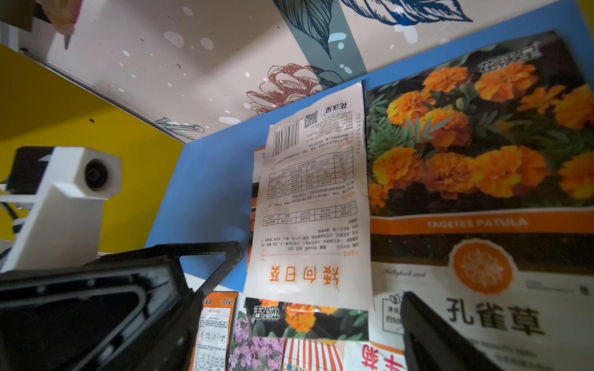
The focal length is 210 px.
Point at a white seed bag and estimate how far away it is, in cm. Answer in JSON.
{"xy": [312, 199], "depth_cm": 17.6}
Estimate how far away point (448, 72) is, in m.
0.149
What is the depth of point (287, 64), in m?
0.387
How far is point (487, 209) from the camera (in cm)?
11.1
